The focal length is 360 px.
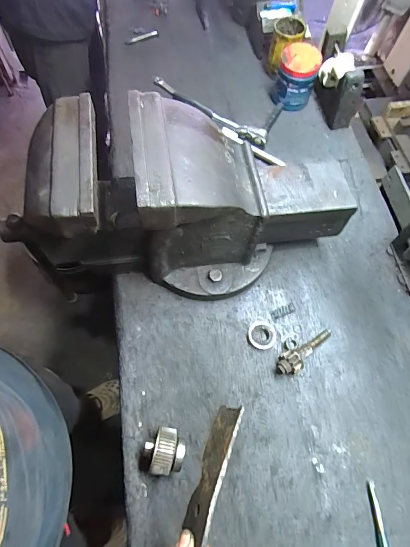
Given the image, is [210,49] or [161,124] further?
[210,49]

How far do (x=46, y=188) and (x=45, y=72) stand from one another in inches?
36.39

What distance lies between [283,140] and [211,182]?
1.589 ft

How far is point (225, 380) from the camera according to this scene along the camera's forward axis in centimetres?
60.5

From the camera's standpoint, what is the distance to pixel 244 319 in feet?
2.14

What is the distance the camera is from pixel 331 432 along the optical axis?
0.58 metres

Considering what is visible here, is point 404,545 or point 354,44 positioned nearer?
point 404,545

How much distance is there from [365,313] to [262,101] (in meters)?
0.57

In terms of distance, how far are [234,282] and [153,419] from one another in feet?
0.88

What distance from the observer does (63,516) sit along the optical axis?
0.51 metres

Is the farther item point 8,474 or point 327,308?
point 327,308

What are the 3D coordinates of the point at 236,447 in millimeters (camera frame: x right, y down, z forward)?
(49, 273, 562)

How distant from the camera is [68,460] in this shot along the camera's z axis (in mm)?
541

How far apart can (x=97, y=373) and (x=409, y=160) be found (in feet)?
4.20

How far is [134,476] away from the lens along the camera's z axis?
53.6 cm

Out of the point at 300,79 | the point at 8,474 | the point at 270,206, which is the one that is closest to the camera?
the point at 8,474

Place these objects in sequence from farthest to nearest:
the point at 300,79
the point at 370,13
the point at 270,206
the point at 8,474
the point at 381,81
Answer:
the point at 370,13 → the point at 381,81 → the point at 300,79 → the point at 270,206 → the point at 8,474

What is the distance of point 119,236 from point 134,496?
0.39 metres

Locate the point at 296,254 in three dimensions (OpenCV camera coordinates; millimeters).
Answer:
(182, -38, 711)

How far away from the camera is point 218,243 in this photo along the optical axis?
1.908ft

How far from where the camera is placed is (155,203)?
16.58 inches

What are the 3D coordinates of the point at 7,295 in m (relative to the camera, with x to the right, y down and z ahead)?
(-0.836, 0.094, 1.494)

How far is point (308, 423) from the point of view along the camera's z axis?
583mm
